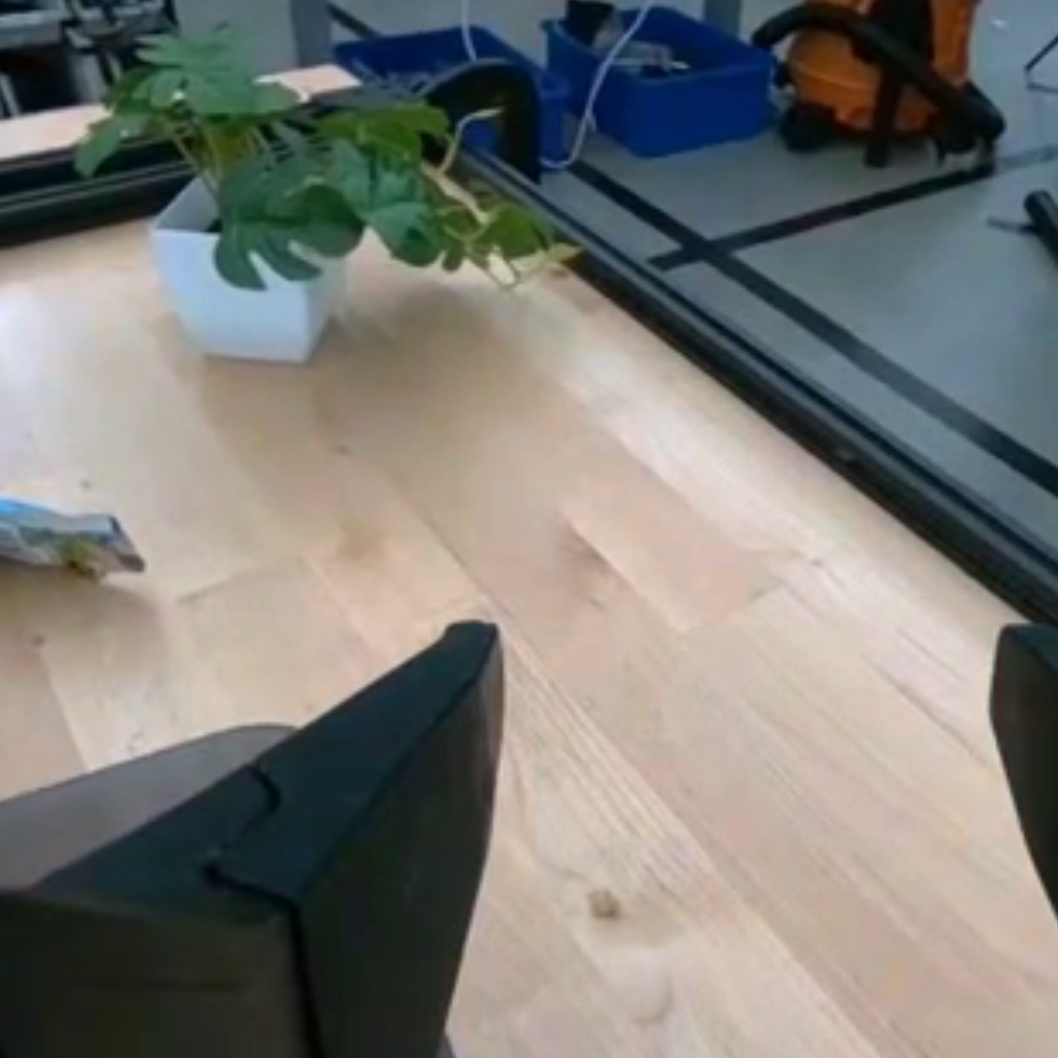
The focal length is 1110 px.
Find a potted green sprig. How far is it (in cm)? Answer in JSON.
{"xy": [316, 179], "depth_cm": 42.7}
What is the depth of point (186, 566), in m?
0.402
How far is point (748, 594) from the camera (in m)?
0.404
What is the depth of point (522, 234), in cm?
54.2
